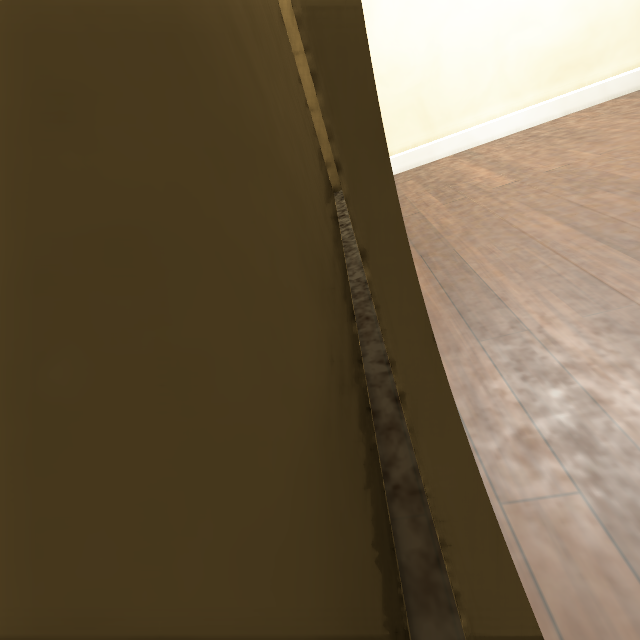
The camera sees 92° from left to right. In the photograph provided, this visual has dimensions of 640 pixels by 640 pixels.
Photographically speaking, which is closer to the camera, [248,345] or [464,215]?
[248,345]

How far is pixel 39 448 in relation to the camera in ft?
0.22

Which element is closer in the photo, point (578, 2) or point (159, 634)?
point (159, 634)

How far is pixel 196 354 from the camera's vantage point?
0.428 ft

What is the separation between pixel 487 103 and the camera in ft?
7.66

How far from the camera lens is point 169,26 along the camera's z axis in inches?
7.65

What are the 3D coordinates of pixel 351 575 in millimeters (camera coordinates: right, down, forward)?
(27, 216, 259)

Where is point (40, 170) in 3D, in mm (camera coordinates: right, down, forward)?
(-77, -41, 84)

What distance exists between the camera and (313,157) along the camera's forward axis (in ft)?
4.16

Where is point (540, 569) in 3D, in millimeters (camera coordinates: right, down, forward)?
(335, 379, 466)

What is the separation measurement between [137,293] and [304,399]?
0.18m

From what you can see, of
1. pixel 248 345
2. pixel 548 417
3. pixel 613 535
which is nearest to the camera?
pixel 248 345

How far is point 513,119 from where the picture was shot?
231.1cm

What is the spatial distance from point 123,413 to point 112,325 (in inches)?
1.04

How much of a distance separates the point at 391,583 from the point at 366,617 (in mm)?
201

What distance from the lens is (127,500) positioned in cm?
8.3

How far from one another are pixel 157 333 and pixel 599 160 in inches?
85.00

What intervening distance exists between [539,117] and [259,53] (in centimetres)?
269.7

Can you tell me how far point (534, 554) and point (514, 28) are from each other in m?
3.03

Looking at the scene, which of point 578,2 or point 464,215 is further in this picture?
point 578,2

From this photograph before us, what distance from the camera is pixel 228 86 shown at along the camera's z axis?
29.1 centimetres

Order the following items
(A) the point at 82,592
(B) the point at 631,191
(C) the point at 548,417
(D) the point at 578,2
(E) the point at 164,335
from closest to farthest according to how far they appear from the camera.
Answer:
1. (A) the point at 82,592
2. (E) the point at 164,335
3. (C) the point at 548,417
4. (B) the point at 631,191
5. (D) the point at 578,2

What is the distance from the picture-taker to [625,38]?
212.6 cm
